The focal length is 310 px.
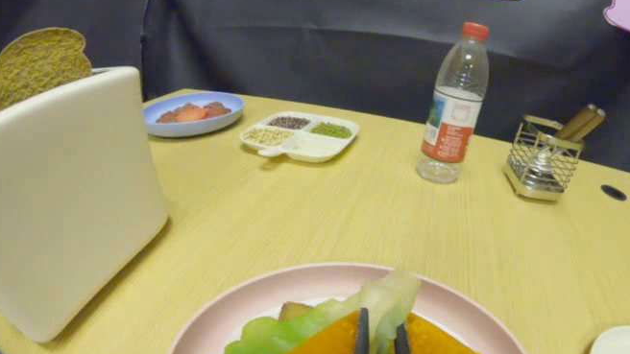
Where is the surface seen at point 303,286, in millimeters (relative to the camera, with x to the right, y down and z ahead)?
(-11, 87, 206)

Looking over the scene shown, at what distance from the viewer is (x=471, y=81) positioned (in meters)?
0.311

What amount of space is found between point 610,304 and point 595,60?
683mm

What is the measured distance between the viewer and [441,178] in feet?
1.245

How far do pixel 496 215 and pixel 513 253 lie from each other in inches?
2.87

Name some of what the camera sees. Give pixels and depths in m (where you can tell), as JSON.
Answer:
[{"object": "wooden table", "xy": [367, 219], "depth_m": 0.307}, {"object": "white divided dish", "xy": [300, 134], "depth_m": 0.459}, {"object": "plastic water bottle", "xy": [455, 104]}, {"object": "leafy greens", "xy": [276, 343]}, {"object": "pink plate", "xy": [223, 324], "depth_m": 0.173}, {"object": "white toaster", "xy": [55, 200]}]

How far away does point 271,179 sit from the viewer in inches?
14.63

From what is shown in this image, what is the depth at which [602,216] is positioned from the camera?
293mm

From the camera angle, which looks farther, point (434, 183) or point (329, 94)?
point (329, 94)

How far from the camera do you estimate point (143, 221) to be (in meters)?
0.232

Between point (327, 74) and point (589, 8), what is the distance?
2.288 ft

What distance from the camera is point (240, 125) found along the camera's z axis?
20.97 inches

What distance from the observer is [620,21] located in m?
0.364

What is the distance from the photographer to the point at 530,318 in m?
0.175

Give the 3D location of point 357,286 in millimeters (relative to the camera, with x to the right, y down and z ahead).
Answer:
(27, 90, 207)

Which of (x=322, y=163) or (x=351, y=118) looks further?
(x=351, y=118)

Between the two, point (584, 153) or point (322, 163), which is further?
point (584, 153)

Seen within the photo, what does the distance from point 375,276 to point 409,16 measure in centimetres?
65.5
